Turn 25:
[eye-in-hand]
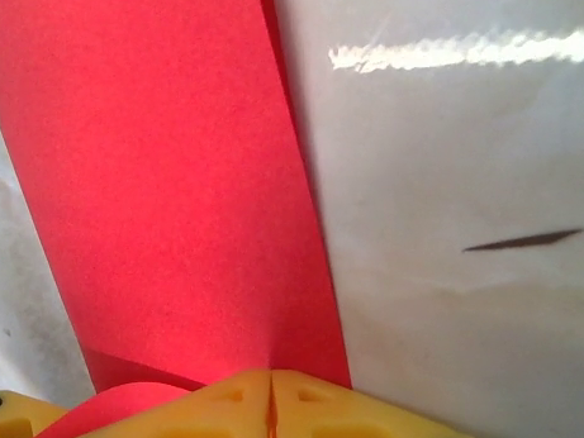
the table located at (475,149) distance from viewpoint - 2.2 inches
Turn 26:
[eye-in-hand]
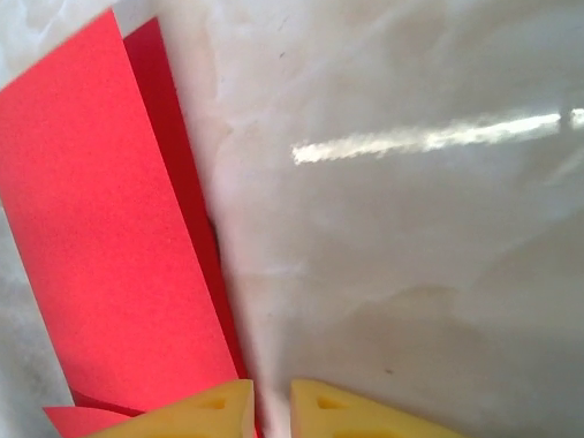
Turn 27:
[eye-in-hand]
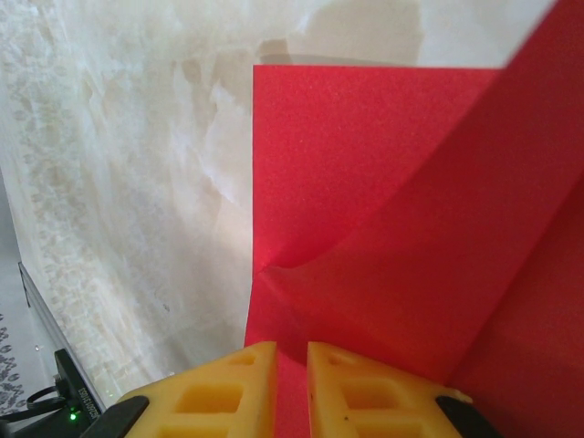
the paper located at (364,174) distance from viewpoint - 2.7 inches
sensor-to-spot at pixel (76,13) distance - 6.3 inches
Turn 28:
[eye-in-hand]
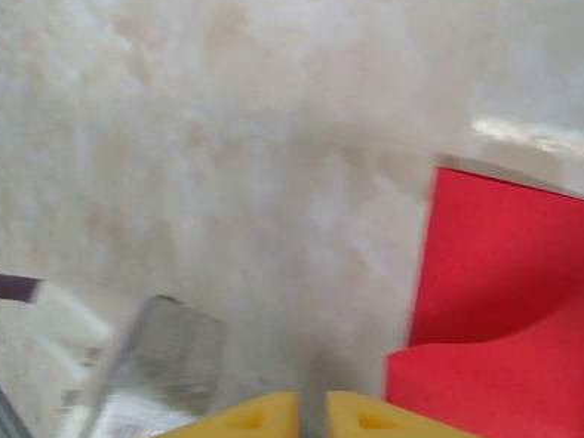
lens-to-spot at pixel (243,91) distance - 9.3 inches
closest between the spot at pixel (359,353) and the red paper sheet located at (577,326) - The red paper sheet located at (577,326)
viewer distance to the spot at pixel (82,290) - 6.5 inches
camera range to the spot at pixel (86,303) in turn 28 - 6.3 inches
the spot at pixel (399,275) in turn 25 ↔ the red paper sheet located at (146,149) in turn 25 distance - 2.1 inches
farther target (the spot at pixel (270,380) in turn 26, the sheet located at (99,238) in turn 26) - The sheet located at (99,238) in turn 26
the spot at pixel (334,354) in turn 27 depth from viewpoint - 3.2 inches
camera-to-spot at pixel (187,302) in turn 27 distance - 5.6 inches
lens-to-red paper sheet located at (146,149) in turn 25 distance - 3.7 inches
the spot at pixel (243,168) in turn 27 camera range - 3.9 inches
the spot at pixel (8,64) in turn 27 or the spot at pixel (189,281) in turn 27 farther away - The spot at pixel (8,64) in turn 27
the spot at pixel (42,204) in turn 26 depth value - 5.3 inches
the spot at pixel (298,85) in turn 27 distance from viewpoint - 3.0 inches
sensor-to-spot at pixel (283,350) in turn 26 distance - 3.7 inches
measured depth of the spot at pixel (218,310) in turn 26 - 3.9 inches
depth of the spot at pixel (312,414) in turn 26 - 2.9 inches
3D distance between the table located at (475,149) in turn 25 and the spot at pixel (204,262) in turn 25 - 2.1 inches
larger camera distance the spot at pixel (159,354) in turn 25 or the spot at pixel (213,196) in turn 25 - The spot at pixel (159,354) in turn 25
